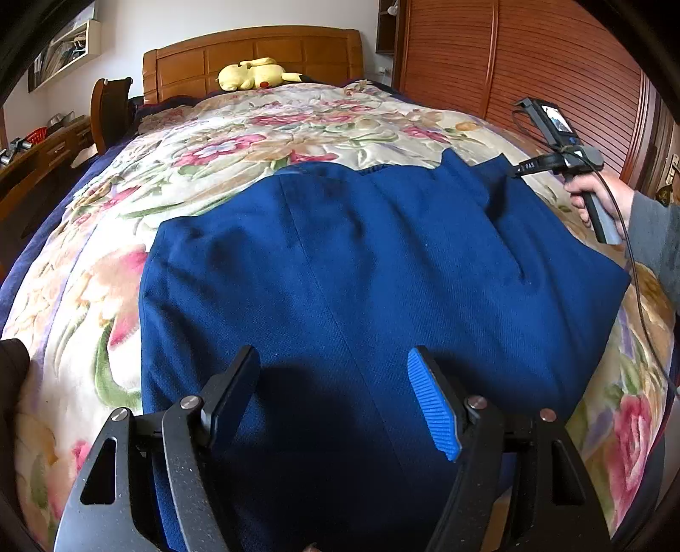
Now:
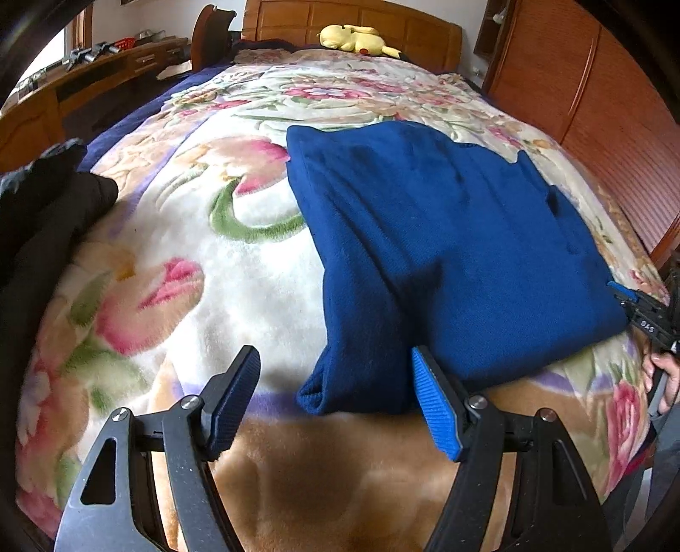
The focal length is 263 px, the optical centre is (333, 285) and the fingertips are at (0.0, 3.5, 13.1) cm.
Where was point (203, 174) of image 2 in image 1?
[86, 318]
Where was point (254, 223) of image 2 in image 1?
[128, 386]
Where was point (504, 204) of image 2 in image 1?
[425, 243]
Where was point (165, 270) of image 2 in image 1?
[74, 458]
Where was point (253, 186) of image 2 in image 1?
[123, 332]
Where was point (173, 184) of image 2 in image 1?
[64, 337]
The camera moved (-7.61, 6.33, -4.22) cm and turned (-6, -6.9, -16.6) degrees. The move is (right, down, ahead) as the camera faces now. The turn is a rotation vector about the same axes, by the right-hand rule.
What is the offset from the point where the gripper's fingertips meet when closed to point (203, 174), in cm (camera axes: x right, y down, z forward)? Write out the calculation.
In image 1: (86, 318)
Lens distortion: too large to triangulate
Depth ≈ 23.0 cm
Right of the camera ≈ -13.4 cm
Down from the camera ≈ -11.4 cm
From the fingertips = (right, down, depth) - fingertips = (-13.4, -11.4, 23.0) - (0.0, 3.5, 13.1) = (-13.4, -14.9, 9.9) cm
Between the fingers? no
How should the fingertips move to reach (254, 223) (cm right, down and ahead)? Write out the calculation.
In image 1: (128, 386)
Lens distortion: too large to triangulate
Depth ≈ 19.4 cm
Right of the camera ≈ -6.1 cm
Down from the camera ≈ -4.8 cm
From the fingertips = (right, down, depth) - fingertips = (-6.1, -4.8, 19.4) - (0.0, 3.5, 13.1) = (-6.1, -8.3, 6.3) cm
Between the fingers? no
